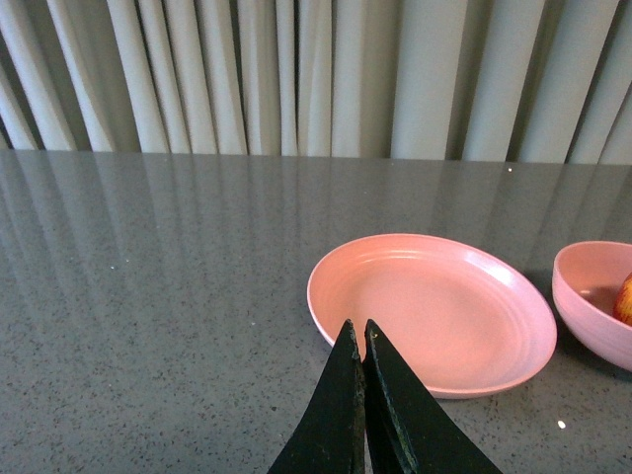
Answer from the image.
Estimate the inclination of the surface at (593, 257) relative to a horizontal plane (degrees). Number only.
65

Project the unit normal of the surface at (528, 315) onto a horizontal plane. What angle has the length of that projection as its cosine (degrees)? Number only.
42

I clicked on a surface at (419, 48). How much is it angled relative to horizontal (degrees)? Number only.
84

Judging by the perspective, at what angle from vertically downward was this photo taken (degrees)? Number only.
60

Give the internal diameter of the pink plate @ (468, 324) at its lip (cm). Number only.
18.2

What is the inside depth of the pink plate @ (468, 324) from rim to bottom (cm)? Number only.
2.4

